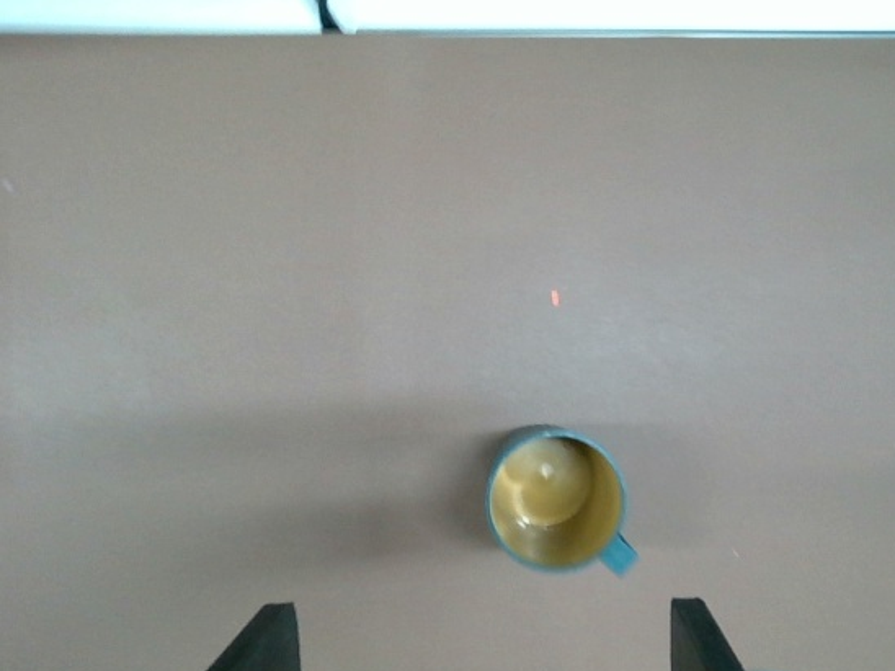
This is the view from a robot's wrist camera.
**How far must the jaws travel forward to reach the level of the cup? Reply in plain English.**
The axial distance from the jaws to the cup is 11.3 in.

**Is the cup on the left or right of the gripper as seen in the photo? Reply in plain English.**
Aligning the TCP with the cup requires a shift to the right.

